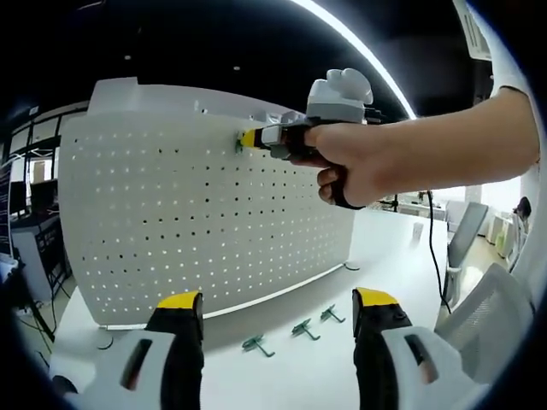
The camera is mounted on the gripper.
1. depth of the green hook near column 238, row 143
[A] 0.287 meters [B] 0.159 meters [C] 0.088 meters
[A]
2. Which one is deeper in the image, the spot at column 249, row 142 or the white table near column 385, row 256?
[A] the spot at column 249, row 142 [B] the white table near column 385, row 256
[B]
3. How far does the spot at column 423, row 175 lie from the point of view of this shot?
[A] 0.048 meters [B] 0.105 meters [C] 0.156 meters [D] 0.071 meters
[B]
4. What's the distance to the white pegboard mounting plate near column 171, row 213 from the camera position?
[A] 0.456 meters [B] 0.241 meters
[B]
